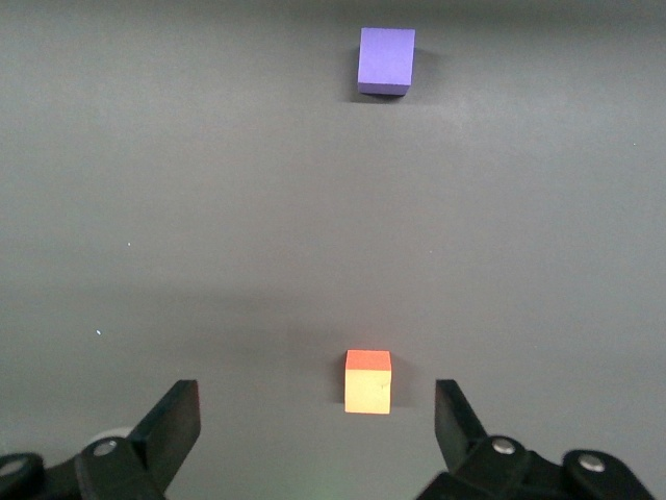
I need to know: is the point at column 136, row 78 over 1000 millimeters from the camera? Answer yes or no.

no

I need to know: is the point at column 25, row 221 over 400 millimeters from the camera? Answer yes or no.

yes

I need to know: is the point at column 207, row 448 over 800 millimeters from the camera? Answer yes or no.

no

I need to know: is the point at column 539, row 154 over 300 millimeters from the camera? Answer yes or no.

yes

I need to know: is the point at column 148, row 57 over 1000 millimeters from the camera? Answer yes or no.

no

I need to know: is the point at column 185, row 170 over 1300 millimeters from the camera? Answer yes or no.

no

